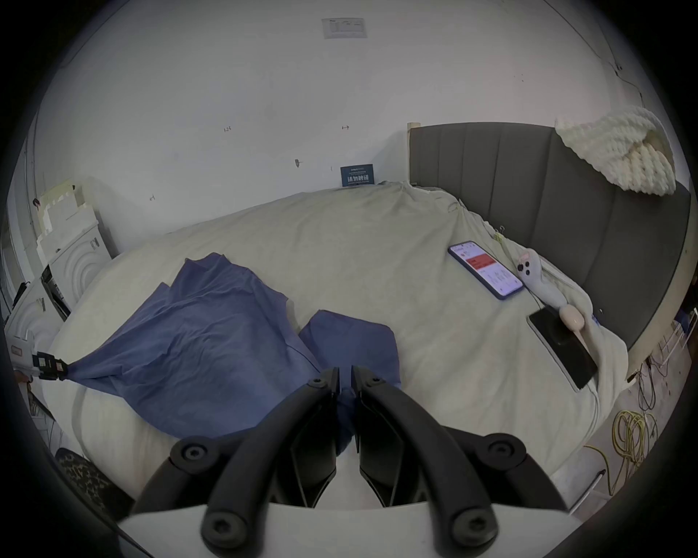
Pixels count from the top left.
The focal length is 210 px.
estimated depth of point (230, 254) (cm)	51
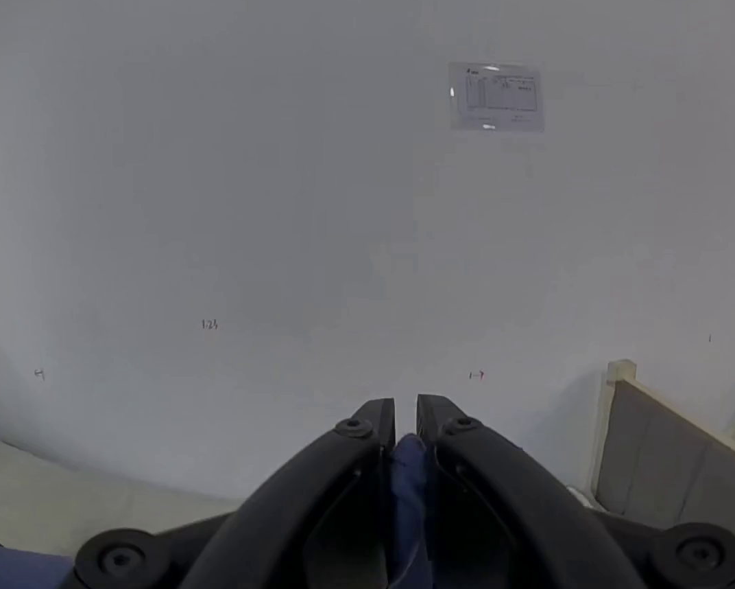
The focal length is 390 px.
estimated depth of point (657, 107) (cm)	73
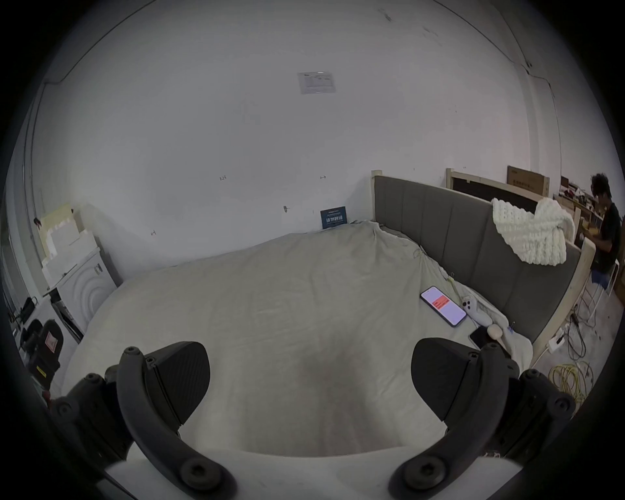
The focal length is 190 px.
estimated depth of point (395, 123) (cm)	103
